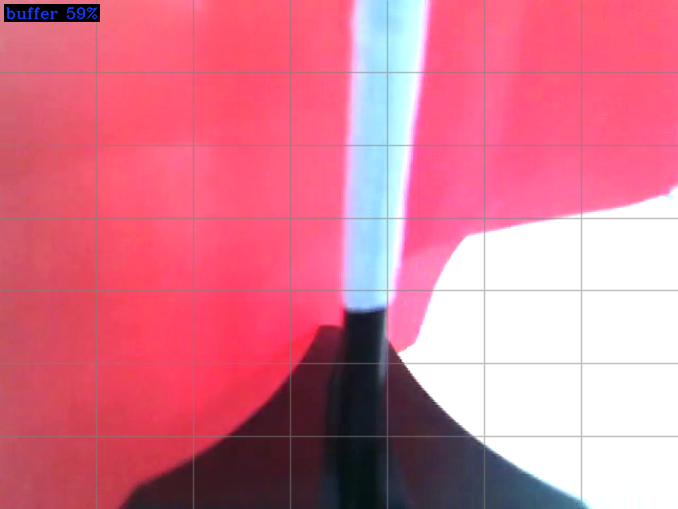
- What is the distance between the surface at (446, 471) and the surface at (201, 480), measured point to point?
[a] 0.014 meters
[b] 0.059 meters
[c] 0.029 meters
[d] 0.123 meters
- [c] 0.029 meters
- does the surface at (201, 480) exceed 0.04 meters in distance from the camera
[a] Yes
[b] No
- [a] Yes
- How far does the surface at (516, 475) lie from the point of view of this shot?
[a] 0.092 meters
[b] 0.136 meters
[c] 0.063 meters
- [c] 0.063 meters
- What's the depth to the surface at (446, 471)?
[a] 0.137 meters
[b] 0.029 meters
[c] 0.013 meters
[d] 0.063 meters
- [d] 0.063 meters
